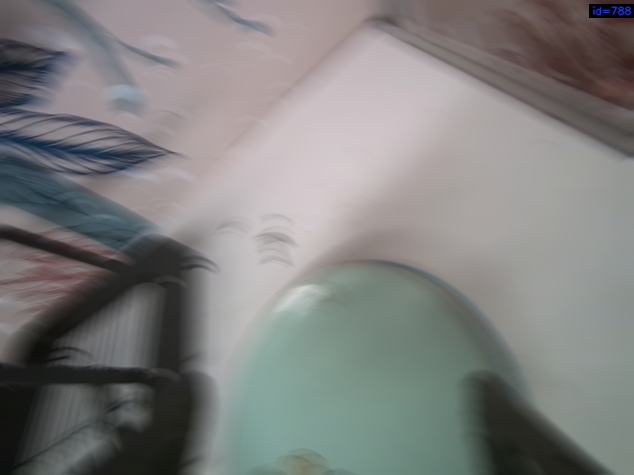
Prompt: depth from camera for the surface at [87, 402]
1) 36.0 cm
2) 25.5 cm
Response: 1) 36.0 cm

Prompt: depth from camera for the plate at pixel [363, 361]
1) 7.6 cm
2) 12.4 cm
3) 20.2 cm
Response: 3) 20.2 cm

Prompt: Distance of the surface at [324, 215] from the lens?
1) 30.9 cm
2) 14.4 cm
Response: 1) 30.9 cm

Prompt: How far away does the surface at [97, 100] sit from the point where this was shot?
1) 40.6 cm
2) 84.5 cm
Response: 1) 40.6 cm

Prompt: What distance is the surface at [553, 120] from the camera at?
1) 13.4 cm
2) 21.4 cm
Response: 2) 21.4 cm

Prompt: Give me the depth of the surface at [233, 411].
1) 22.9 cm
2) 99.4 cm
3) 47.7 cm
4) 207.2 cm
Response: 1) 22.9 cm

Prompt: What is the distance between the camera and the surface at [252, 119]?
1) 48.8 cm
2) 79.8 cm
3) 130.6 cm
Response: 1) 48.8 cm

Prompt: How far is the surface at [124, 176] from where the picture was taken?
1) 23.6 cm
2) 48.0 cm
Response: 2) 48.0 cm

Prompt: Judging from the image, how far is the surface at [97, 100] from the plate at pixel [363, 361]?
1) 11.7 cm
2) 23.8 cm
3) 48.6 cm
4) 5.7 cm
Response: 3) 48.6 cm

